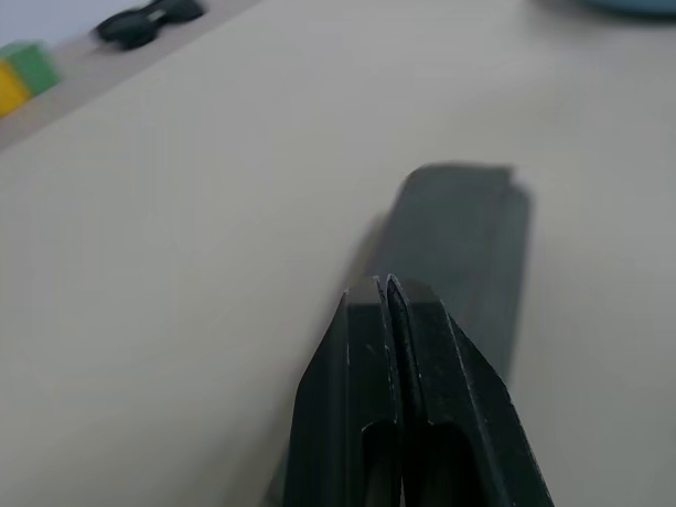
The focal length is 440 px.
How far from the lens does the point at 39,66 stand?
16.93 inches

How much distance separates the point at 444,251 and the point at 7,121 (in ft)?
1.441

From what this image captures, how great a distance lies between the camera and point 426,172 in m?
0.193

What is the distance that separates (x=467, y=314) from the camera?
0.428 feet

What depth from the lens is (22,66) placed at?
16.48 inches

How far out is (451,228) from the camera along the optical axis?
16.4 centimetres

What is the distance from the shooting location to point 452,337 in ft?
0.227

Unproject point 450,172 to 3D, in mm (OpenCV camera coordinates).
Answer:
(49, -35, 189)

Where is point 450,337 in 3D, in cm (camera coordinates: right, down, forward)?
(1.8, 1.3, 6.9)

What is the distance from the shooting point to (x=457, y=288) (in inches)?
5.45

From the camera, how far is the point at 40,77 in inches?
17.04

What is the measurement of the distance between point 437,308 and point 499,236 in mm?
95

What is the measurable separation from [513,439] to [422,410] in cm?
1.2

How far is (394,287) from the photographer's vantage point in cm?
8.2

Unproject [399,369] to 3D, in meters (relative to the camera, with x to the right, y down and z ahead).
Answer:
(0.009, 0.018, 0.067)
